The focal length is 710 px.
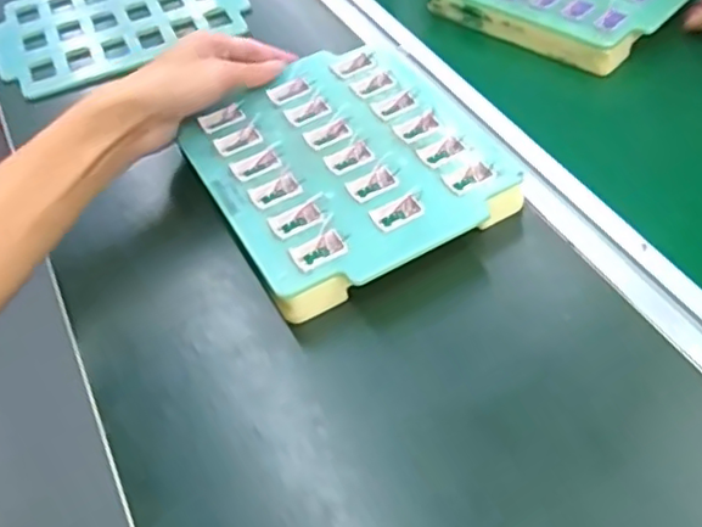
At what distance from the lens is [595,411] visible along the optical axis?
1.242ft

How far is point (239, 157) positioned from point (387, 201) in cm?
11.5

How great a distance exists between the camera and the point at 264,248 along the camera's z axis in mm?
440

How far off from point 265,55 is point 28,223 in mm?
213

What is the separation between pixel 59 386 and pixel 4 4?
2.077 feet

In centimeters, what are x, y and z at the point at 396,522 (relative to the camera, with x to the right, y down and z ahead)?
(2.2, 12.7, 34.7)

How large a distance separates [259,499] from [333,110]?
10.87 inches

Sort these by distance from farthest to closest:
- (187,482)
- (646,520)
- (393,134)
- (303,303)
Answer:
1. (393,134)
2. (303,303)
3. (187,482)
4. (646,520)

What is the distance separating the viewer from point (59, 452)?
115.6 centimetres

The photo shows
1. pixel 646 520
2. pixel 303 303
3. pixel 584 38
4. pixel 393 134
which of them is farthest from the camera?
pixel 584 38

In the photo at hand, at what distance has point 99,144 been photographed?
47.2 centimetres

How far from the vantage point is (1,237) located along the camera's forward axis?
0.44m

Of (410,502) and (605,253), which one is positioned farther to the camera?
(605,253)

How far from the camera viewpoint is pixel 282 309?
0.43 metres

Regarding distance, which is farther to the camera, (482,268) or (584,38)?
(584,38)

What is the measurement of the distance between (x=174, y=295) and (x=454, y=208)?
0.624 ft

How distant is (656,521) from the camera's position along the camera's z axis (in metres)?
0.34

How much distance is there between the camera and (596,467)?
359mm

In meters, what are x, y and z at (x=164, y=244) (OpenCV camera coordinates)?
(-0.131, -0.014, 0.523)

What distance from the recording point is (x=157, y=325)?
1.507 ft

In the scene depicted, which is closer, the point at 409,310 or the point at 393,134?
the point at 409,310

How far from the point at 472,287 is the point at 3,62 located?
0.48 meters

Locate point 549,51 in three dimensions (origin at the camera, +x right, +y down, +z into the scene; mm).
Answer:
(172, -183, 600)
